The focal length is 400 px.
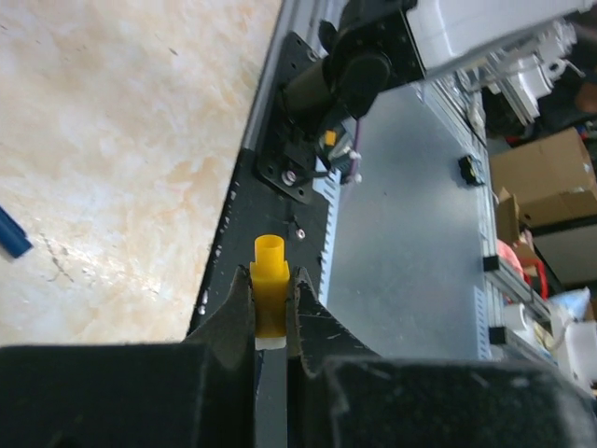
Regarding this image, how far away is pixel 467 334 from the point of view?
590 mm

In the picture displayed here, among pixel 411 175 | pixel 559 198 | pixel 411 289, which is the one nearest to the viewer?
pixel 411 289

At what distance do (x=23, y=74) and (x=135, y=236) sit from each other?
119 mm

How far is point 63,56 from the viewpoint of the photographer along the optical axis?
0.255 metres

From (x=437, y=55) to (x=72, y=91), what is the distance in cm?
26.0

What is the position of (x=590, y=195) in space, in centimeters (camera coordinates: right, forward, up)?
(237.8, 339.3, 23.2)

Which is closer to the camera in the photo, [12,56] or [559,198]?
[12,56]

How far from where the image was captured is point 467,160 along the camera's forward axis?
738mm

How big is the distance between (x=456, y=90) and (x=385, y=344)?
63.3cm

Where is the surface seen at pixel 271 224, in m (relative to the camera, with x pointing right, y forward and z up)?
(-0.024, 0.356, 0.000)

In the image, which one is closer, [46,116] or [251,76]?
[46,116]

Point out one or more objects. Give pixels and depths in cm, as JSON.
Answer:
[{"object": "yellow-tipped pen", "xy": [269, 254], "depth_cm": 12.4}]

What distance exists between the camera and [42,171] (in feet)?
0.748

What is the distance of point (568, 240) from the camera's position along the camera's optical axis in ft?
12.620

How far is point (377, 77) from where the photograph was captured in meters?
0.318

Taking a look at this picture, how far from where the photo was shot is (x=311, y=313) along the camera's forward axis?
99 mm

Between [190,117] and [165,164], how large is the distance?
0.053m

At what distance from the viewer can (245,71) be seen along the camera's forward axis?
38.6 centimetres
